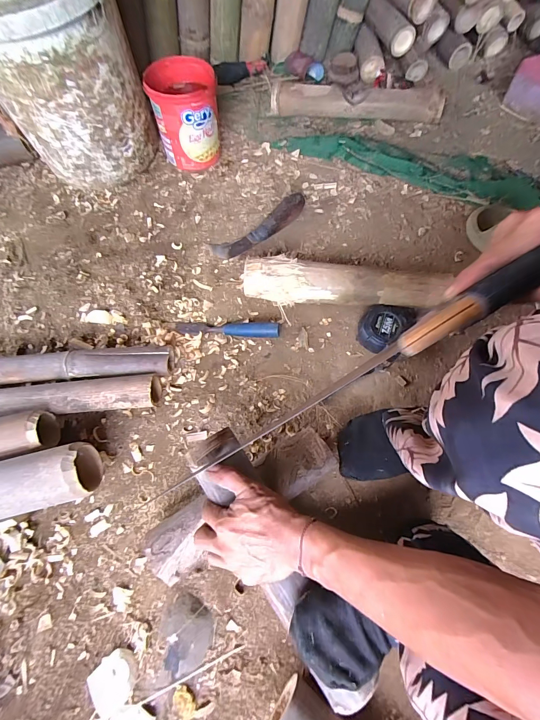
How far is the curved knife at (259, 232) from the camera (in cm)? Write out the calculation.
Opposite edges: (214, 255), (305, 197)
Physical size across the line of sight ≈ 22.0 cm
Size in pixels = √((305 − 214)² + (255 − 197)²) = 108 px
Focal length ≈ 330 px
Distance from the camera = focal length × physical size ÷ size in pixels = 330 × 22.0 ÷ 108 = 67.2 cm
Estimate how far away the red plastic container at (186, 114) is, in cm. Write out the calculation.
Opposite edges: (168, 56), (206, 169)
Physical size across the line of sight ≈ 26.4 cm
Size in pixels = √((206 − 168)² + (169 − 56)²) = 119 px
Distance from the camera = focal length × physical size ÷ size in pixels = 330 × 26.4 ÷ 119 = 73.2 cm
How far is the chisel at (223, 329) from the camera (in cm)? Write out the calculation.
Opposite edges: (174, 330), (280, 330)
Physical size across the line of sight ≈ 19.2 cm
Size in pixels = 280 − 174 = 106 px
Distance from the camera = focal length × physical size ÷ size in pixels = 330 × 19.2 ÷ 106 = 59.8 cm
